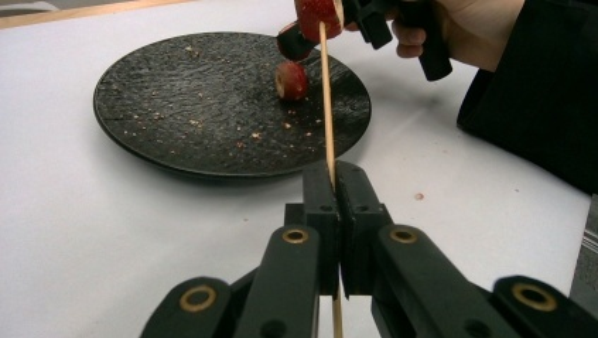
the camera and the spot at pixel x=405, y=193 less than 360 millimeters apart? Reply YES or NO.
YES
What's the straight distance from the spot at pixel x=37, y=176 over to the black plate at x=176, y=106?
96 millimeters
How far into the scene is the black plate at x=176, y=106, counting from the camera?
234 millimeters
